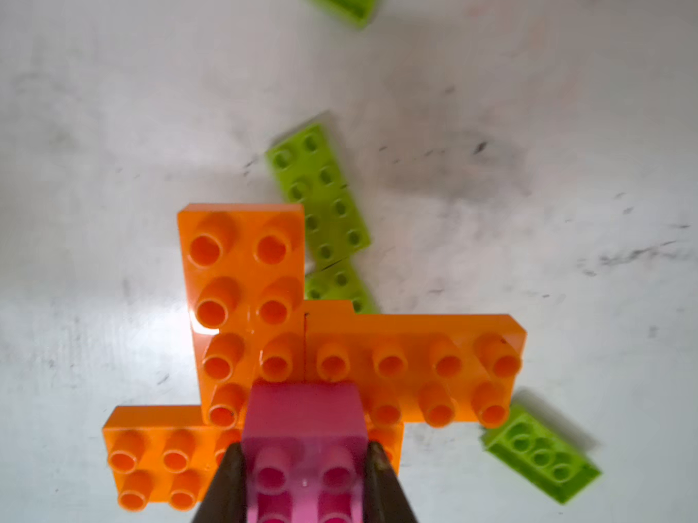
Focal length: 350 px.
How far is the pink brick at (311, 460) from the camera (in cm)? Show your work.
Actual size ≈ 3.0 cm
Opposite edges: (246, 462), (364, 460)
Apparent size = √((364 − 246)² + (462 − 460)²) = 118 px
Distance from the camera = focal length × actual size ÷ apparent size = 350 × 3.0 ÷ 118 = 8.9 cm
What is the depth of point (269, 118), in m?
0.18
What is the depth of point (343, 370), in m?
0.10
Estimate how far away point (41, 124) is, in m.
0.19
